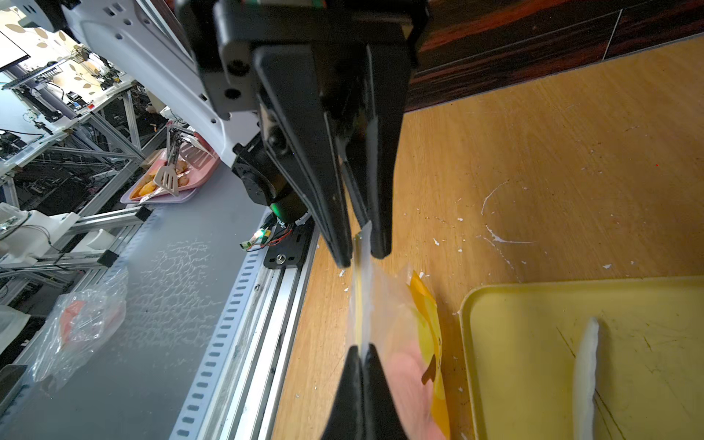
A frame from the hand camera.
- Moving forward 0.052 meters along where it's aimed, does the hand stay short of the yellow tray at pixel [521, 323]? Format: JSON
- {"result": true}
- Sideways adjustment for the yellow tray in meters? Format: JSON Positive means right.
- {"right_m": 0.158}
